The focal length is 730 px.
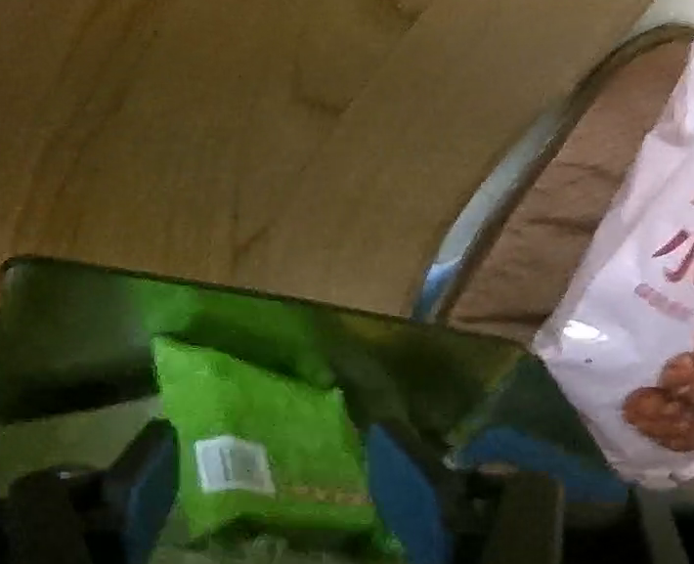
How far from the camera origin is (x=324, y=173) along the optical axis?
0.307 m

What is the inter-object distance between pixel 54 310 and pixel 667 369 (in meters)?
0.286

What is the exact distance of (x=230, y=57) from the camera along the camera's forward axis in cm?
24.9

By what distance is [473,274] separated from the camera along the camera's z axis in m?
0.374

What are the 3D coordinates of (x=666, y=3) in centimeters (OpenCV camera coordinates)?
(15.5, -13.1, 30.5)

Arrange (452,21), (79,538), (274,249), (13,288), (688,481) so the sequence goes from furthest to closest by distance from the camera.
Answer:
(688,481) → (274,249) → (452,21) → (13,288) → (79,538)

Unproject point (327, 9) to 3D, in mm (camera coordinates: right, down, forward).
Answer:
(-6, -97, 245)

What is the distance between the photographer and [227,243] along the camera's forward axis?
1.055 ft

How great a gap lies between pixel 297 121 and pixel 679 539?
23.0 cm

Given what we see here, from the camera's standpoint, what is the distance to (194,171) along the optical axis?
28.5 cm

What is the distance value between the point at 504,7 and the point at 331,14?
6.9 centimetres

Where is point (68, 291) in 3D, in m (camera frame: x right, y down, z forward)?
(-0.078, 0.003, 0.194)

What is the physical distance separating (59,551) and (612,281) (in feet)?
0.992

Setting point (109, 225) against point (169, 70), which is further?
point (109, 225)

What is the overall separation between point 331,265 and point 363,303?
3.5 centimetres

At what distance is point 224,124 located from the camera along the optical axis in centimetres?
27.2

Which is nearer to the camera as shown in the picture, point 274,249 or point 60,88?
point 60,88

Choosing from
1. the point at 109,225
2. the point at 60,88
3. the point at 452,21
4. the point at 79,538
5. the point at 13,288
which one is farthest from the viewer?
the point at 109,225

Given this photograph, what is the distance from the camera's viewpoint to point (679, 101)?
0.978ft

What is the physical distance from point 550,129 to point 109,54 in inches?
8.09

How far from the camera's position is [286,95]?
0.885 ft

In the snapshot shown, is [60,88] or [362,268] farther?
[362,268]

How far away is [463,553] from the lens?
95mm
